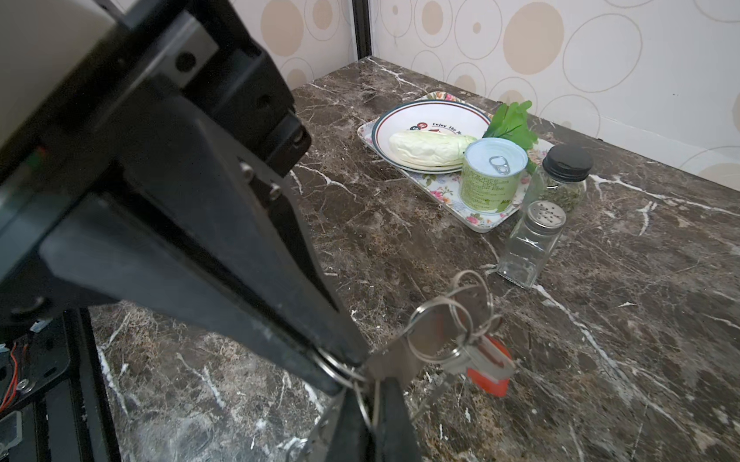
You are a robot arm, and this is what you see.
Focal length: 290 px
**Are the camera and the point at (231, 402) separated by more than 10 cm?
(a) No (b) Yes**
(b)

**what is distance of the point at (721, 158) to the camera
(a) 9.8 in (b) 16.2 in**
(b)

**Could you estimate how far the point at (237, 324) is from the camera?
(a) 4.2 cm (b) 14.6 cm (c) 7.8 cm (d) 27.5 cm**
(c)

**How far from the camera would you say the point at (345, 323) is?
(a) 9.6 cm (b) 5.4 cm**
(a)

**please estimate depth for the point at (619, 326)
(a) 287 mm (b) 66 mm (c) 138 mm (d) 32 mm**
(a)

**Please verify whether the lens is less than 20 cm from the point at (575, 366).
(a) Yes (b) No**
(b)

